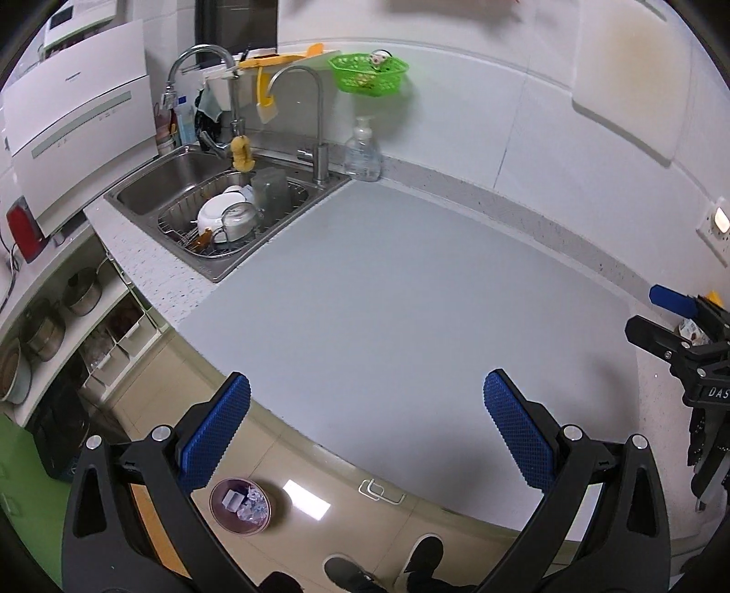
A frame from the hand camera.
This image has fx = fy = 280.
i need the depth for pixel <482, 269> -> About 0.440 metres from the camera.
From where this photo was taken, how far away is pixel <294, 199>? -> About 0.577 metres from the camera.
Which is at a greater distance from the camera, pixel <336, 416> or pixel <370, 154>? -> Pixel <370, 154> is further away.
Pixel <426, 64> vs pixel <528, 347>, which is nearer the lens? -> Pixel <528, 347>, I think.
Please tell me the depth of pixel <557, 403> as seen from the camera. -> Roughly 0.287 metres.
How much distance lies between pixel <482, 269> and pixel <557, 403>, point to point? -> Roughly 0.249 metres.
